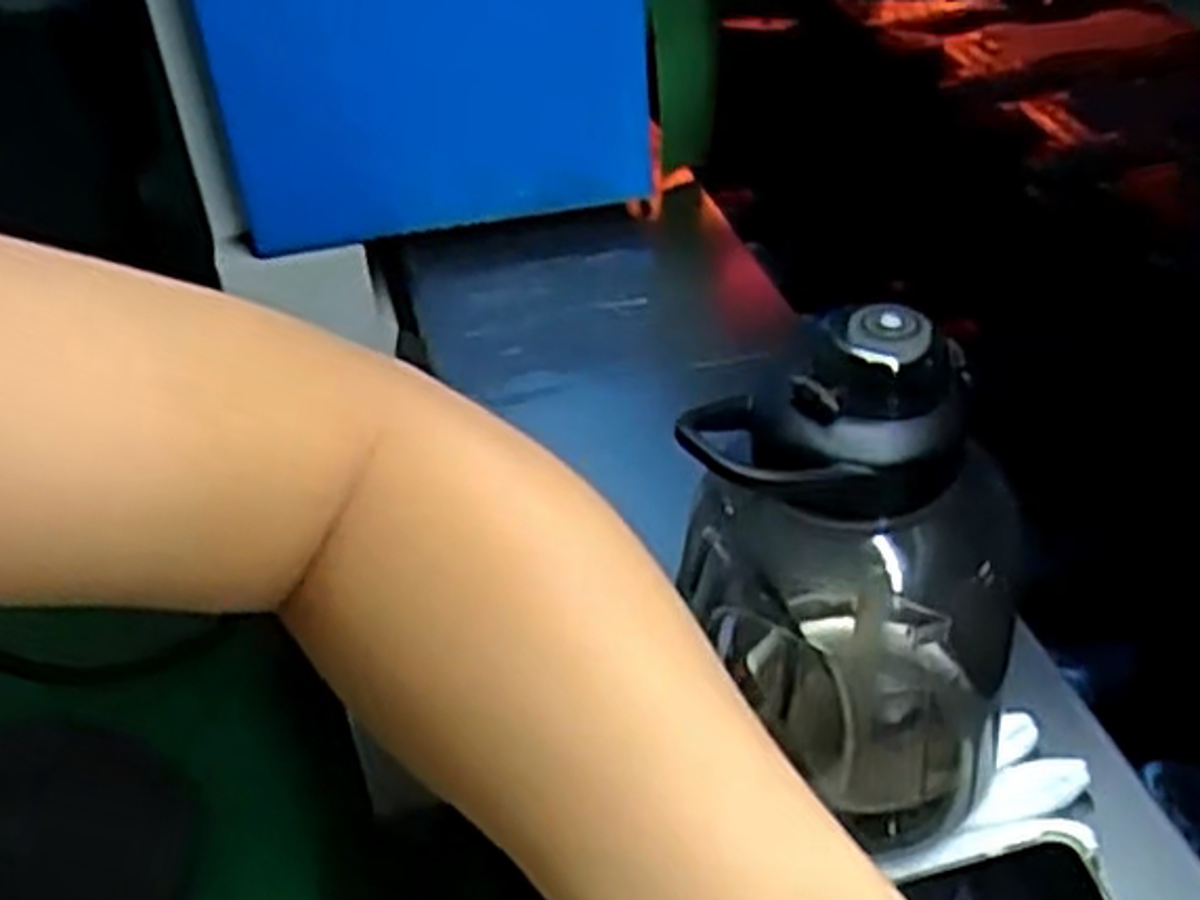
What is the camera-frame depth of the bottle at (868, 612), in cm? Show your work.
Opposite edges: (811, 329), (976, 805)
Physical size parallel to the image plane ≈ 18.2 cm
Apparent size = √((976 - 811)² + (805 - 329)²) = 504 px
Focal length ≈ 1320 px
Depth = focal length × physical size / apparent size = 1320 × 18.2 / 504 = 47.7 cm
